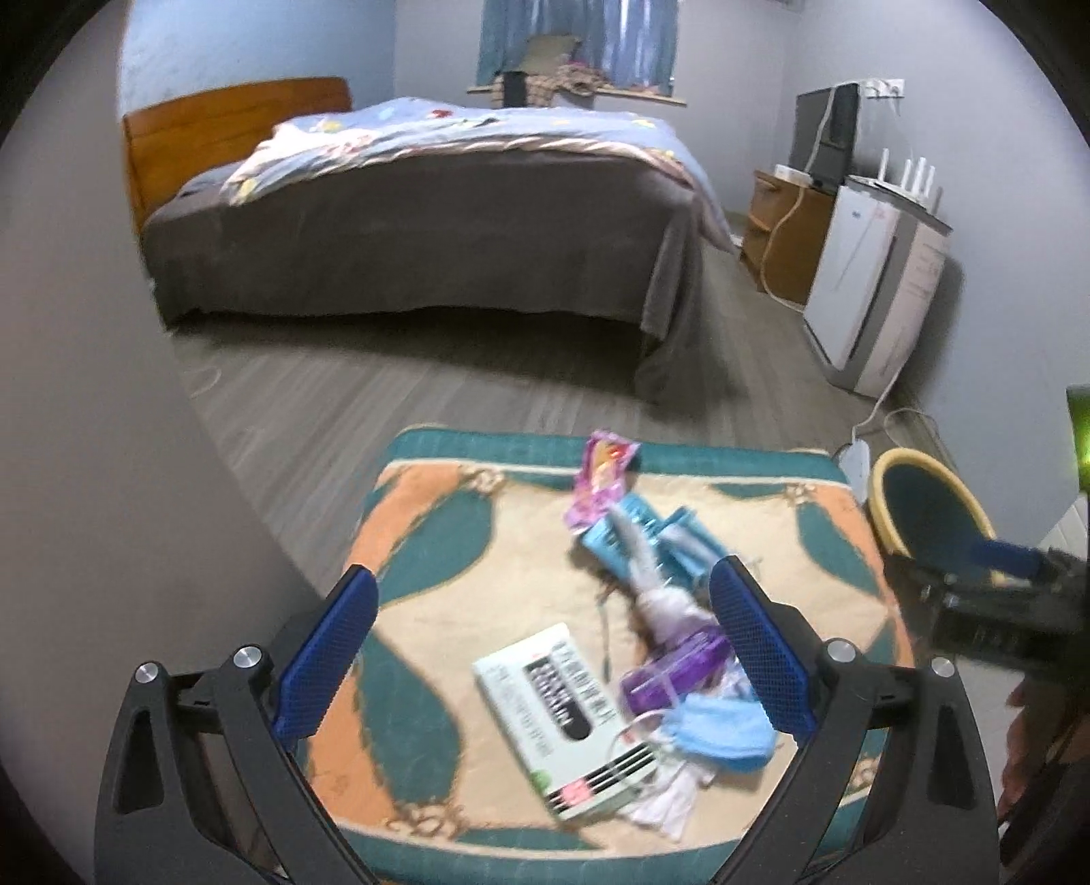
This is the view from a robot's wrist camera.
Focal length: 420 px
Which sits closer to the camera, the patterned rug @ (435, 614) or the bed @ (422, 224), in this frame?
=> the patterned rug
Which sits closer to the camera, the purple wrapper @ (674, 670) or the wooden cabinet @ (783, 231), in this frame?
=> the purple wrapper
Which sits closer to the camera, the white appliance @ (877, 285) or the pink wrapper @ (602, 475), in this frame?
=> the pink wrapper
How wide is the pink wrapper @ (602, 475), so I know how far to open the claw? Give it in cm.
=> 4.5 cm
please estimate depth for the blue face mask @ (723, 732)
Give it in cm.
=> 20.8 cm
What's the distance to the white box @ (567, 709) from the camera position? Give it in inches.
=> 9.0 in
